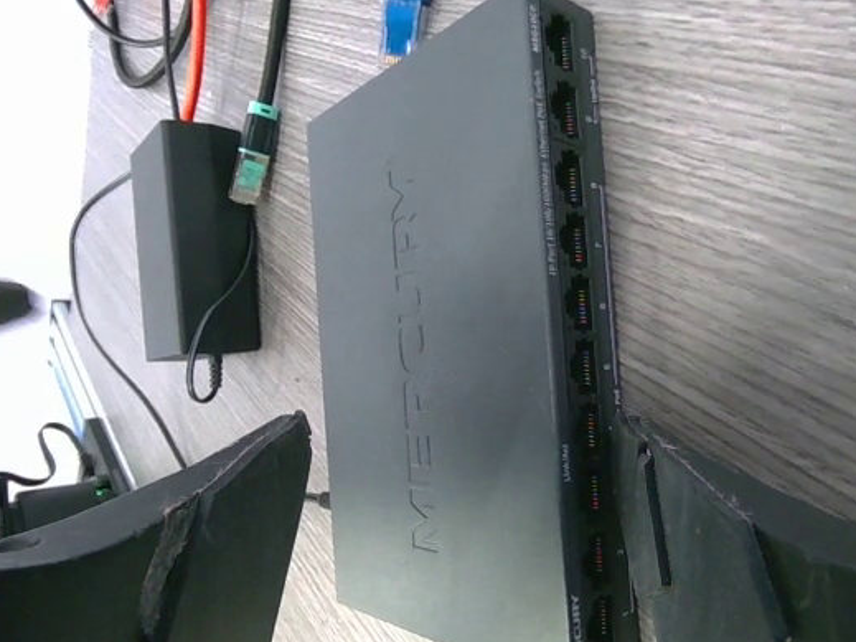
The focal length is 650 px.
1. Do we move right or left to line up with the black adapter brick at [193, 233]? Return JSON.
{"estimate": "left"}
2. Along the approach direction, how far must the gripper still advance to reach the black adapter brick at [193, 233] (m)? Return JSON.
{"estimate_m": 0.142}
